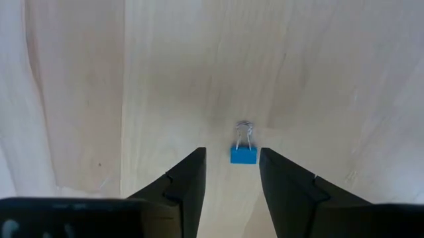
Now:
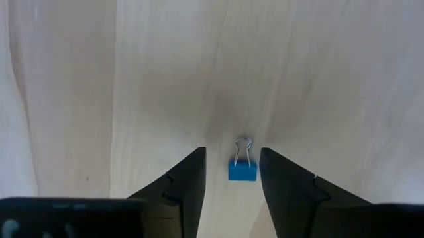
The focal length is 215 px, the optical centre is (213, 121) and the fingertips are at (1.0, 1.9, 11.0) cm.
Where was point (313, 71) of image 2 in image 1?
[309, 62]
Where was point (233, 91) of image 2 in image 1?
[234, 82]
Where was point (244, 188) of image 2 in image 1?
[245, 170]
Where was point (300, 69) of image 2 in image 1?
[296, 61]
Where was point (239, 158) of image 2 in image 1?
[240, 142]
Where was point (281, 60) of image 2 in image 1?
[278, 53]
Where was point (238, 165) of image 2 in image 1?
[239, 148]
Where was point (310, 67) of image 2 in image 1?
[306, 59]
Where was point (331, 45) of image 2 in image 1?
[325, 39]
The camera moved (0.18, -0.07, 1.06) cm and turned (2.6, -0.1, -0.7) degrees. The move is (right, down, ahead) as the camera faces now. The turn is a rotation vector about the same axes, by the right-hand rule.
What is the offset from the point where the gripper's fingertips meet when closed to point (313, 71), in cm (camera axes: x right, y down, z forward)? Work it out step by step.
Match in image 1: (309, 62)
Lens distortion: small
Corrected for the turn = (309, 62) rotated by (-2.6, 0.1, 0.7) degrees = (309, 73)
Parallax in x = 309 - 313 = -4 px, too small to triangulate
Depth ≈ 10.3 cm
Right of the camera = (x - centre x) × depth / focal length = (313 - 213) × 10.3 / 215 = 4.8 cm
Down from the camera = (y - centre y) × depth / focal length = (71 - 121) × 10.3 / 215 = -2.4 cm
Offset = (right, down, depth) - fingertips = (4.8, -2.4, 10.3) - (1.0, 1.9, 11.0) = (3.8, -4.3, -0.7) cm
If I closed now, would that point be between the fingertips? no
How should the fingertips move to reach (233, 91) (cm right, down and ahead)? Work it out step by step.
Match in image 1: (234, 82)
Lens distortion: small
Corrected for the turn = (234, 82) rotated by (-2.6, 0.1, 0.7) degrees = (235, 92)
Parallax in x = 235 - 233 = 2 px, too small to triangulate
Depth ≈ 11.1 cm
Right of the camera = (x - centre x) × depth / focal length = (233 - 213) × 11.1 / 215 = 1.0 cm
Down from the camera = (y - centre y) × depth / focal length = (91 - 121) × 11.1 / 215 = -1.5 cm
Offset = (right, down, depth) - fingertips = (1.0, -1.5, 11.1) - (1.0, 1.9, 11.0) = (0.0, -3.4, 0.1) cm
If I closed now, would that point be between the fingertips? no
